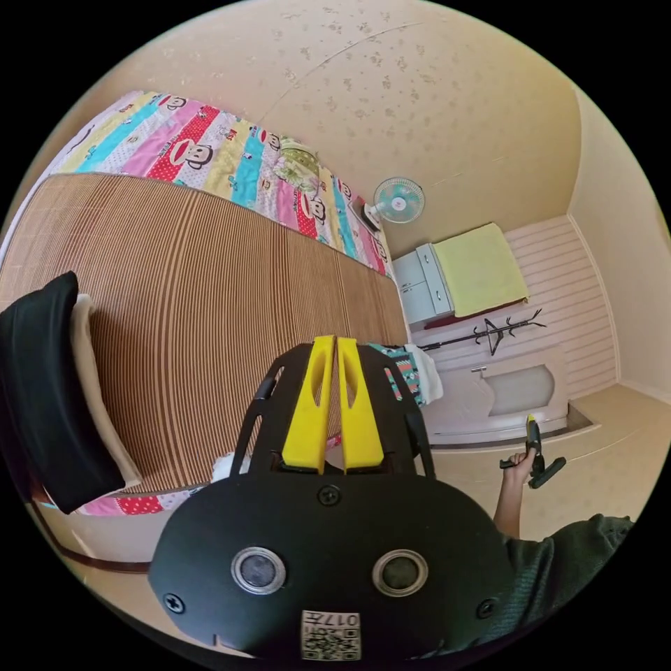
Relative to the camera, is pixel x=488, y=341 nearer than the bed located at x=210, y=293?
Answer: No
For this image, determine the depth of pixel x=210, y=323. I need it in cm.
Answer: 41.7
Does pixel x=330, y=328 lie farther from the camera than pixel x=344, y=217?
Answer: No
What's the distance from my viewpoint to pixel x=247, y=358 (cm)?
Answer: 47.1
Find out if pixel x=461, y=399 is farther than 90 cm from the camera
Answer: Yes
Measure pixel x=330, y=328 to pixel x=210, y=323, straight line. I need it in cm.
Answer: 41.8
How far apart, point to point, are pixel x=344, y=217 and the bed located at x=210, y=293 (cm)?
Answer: 91.6
